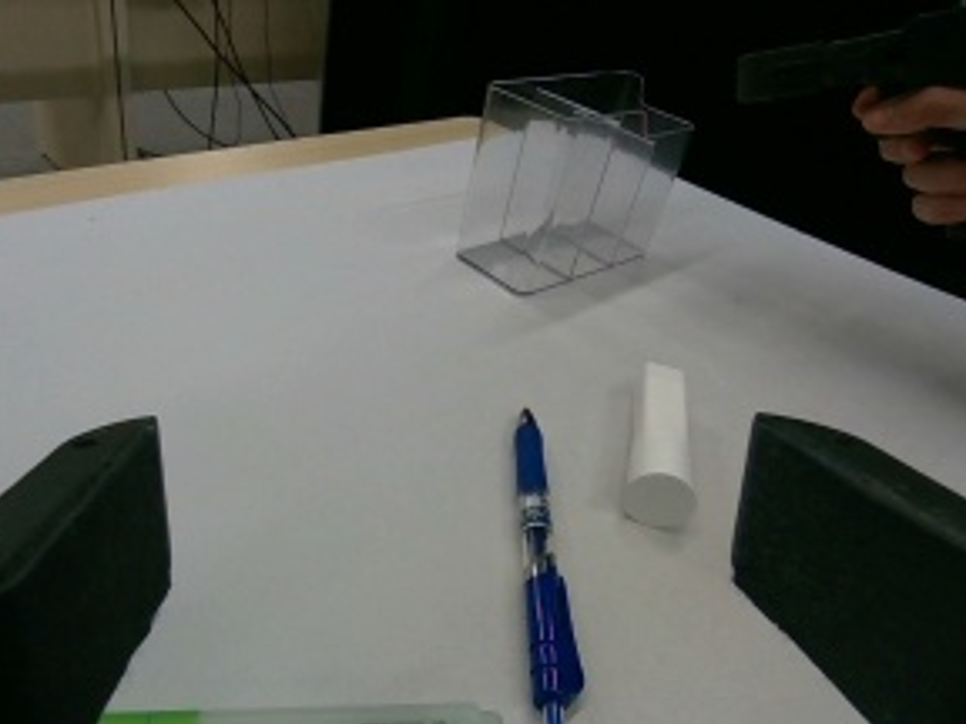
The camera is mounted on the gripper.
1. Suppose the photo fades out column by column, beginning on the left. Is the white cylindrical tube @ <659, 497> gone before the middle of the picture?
No
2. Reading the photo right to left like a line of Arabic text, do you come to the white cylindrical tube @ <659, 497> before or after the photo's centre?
Before
